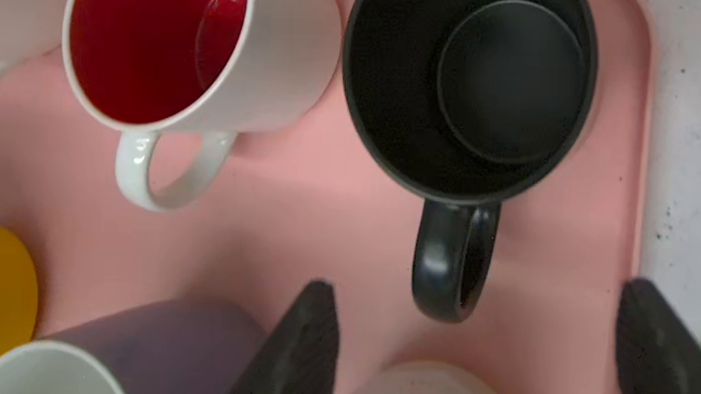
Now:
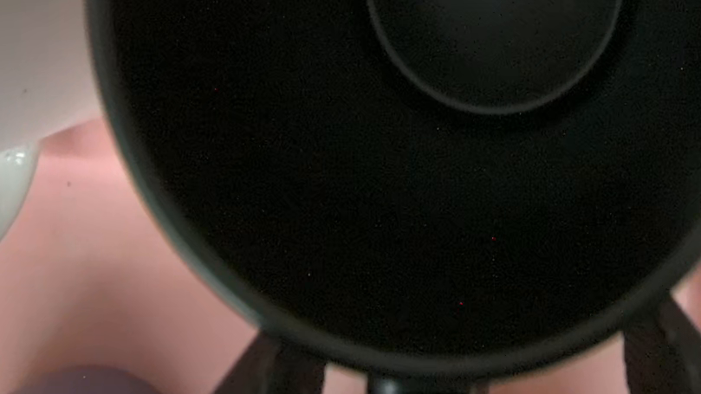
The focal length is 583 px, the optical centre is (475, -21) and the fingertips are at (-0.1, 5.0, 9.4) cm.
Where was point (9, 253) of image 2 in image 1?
[195, 210]
